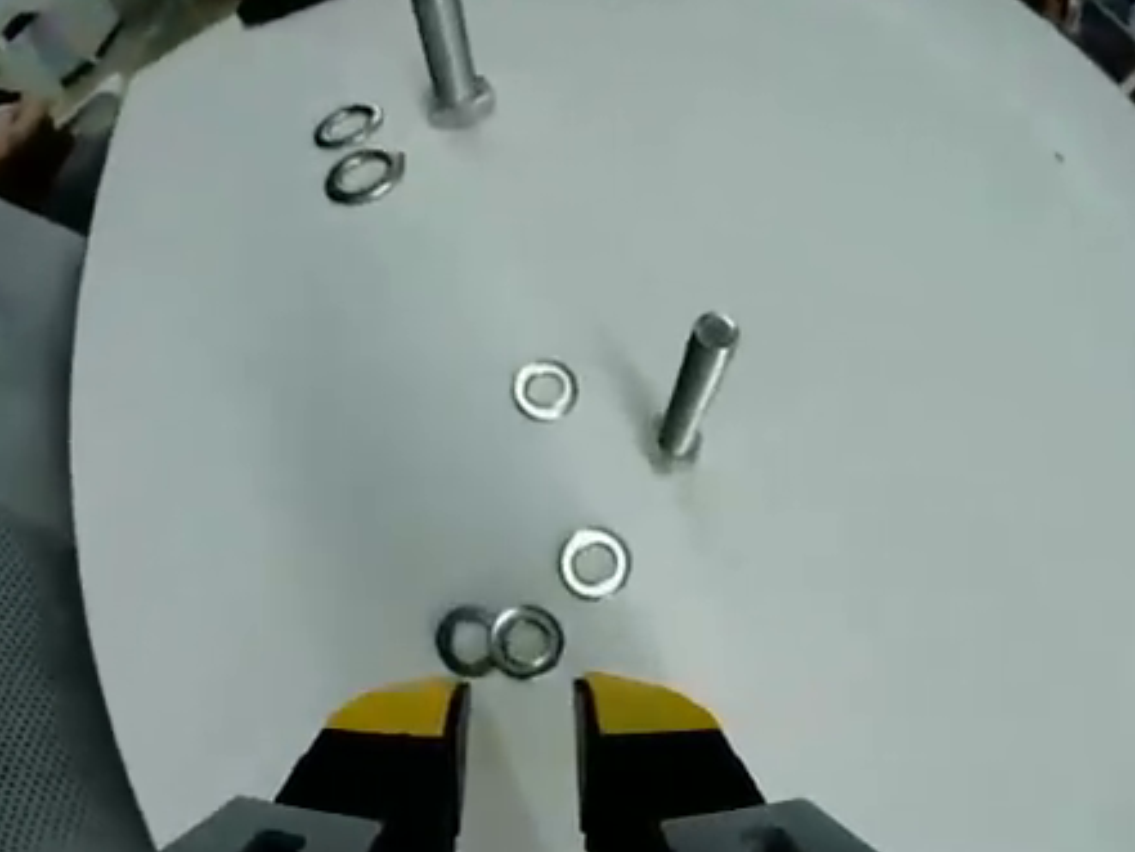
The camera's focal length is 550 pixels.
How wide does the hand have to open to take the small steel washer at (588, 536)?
The breadth of the small steel washer at (588, 536) is about 1.8cm.
